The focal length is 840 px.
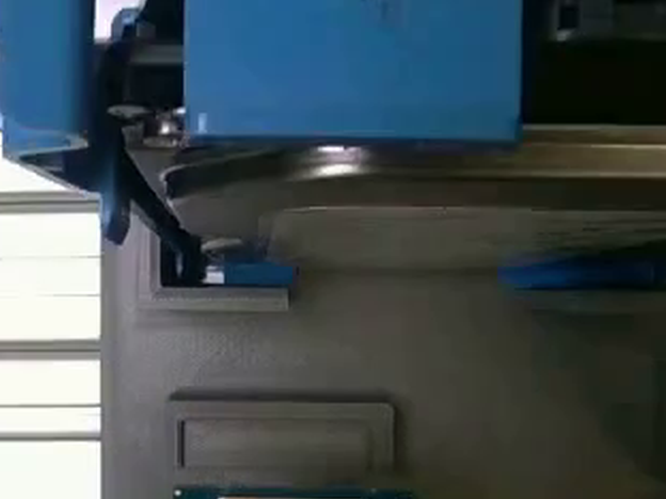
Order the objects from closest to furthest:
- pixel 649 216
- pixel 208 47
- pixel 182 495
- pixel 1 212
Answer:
1. pixel 208 47
2. pixel 649 216
3. pixel 182 495
4. pixel 1 212

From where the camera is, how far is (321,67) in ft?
0.22

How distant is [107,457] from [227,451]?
3.4 centimetres

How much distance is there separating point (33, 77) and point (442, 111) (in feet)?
0.10

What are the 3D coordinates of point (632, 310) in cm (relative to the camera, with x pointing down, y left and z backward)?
(1.5, -6.8, -20.2)

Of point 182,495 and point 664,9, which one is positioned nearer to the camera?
point 664,9

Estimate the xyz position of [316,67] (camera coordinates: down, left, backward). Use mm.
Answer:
(-14, 1, -66)

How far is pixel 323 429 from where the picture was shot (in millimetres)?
208

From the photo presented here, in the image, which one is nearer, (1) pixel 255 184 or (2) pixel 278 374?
(1) pixel 255 184

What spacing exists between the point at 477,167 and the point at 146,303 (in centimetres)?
11.6

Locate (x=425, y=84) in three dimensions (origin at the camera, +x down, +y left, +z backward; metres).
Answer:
(-0.012, -0.007, -0.066)

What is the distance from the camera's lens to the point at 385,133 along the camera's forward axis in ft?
0.22

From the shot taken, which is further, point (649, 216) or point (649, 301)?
point (649, 301)

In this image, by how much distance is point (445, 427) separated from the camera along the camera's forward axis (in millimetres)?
221

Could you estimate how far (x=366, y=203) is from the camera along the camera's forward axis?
94mm

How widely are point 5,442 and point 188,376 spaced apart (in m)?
0.06

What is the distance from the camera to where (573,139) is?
0.07m

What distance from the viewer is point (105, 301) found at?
0.21m

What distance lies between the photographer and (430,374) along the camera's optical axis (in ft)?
0.73

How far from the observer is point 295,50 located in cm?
6.6

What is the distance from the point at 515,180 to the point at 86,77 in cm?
3.9

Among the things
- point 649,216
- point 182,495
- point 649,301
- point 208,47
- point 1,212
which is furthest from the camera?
point 1,212

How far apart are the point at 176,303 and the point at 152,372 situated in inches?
1.69
